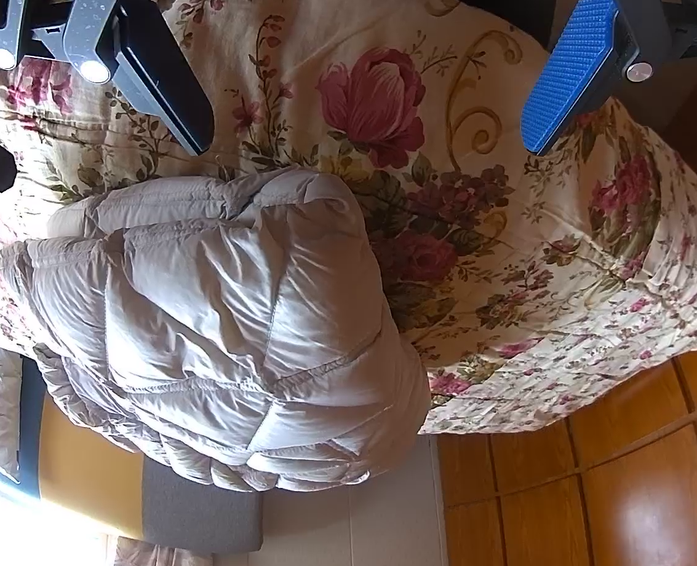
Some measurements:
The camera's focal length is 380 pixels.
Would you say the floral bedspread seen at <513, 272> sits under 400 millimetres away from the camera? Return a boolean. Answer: True
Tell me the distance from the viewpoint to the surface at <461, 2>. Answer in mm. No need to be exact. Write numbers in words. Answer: One hundred fifty-six millimetres
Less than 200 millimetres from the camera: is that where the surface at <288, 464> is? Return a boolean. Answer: False
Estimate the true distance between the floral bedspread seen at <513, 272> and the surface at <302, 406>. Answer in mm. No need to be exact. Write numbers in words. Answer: One hundred ninety-nine millimetres
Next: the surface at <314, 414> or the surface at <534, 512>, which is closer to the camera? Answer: The surface at <314, 414>
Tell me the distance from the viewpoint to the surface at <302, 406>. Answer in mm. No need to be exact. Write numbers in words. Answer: One hundred ninety-five millimetres
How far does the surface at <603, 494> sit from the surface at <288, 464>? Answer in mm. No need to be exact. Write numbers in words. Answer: Eight hundred ninety-two millimetres
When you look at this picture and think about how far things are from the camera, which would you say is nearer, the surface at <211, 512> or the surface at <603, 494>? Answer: The surface at <603, 494>
